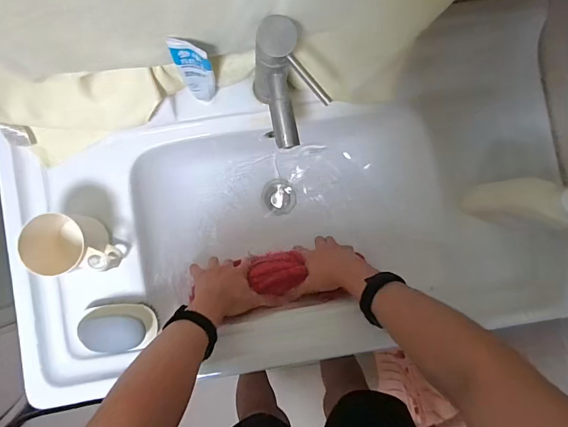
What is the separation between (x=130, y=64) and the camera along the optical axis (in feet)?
1.487

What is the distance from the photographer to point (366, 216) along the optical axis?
0.701m

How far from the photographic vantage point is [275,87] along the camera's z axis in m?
0.479

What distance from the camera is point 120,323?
0.533 metres

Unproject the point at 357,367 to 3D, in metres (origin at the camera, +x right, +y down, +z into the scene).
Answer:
(0.188, 0.396, 1.020)

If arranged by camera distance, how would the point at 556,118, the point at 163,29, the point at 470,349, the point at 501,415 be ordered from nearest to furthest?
the point at 501,415 → the point at 470,349 → the point at 163,29 → the point at 556,118

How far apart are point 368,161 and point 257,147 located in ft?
0.658

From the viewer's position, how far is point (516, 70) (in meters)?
0.605

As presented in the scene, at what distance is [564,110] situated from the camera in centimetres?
57.5

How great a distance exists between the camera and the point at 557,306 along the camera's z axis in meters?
0.600

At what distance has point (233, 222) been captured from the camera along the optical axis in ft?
2.343

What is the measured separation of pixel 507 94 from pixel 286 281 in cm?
45.8

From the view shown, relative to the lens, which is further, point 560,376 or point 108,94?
point 560,376

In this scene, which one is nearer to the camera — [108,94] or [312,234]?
[108,94]

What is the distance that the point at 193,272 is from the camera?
2.120ft

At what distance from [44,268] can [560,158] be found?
0.741 metres

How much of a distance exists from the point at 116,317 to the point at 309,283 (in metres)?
0.287

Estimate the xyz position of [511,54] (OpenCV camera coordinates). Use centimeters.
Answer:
(34.9, -24.4, 60.4)

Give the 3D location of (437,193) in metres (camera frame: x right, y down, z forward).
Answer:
(0.249, -0.033, 0.641)

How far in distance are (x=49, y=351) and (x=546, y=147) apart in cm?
79.5

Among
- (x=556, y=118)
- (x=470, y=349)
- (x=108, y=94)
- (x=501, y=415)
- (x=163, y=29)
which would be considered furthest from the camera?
(x=556, y=118)

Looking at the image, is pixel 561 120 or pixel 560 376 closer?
pixel 561 120

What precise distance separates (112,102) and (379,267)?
0.508 metres
